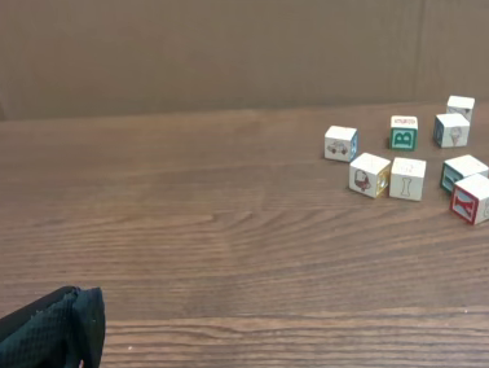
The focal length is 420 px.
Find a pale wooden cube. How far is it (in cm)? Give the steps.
Location: (479, 193)
Edge pixels: (464, 218), (487, 179)
Apparent size = √((487 - 464)² + (218 - 179)²) = 45 px
Real size ≈ 4.0 cm
Depth = focal length · real size / apparent size = 420 · 4.0 / 45 = 37.3 cm
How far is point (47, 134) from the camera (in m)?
0.58
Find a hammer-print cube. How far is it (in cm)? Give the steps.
Location: (465, 166)
Edge pixels: (441, 179), (480, 162)
Apparent size = √((480 - 441)² + (179 - 162)²) = 43 px
Real size ≈ 3.9 cm
Depth = focal length · real size / apparent size = 420 · 3.9 / 43 = 38.1 cm
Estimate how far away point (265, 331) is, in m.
0.29
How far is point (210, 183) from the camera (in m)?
0.45
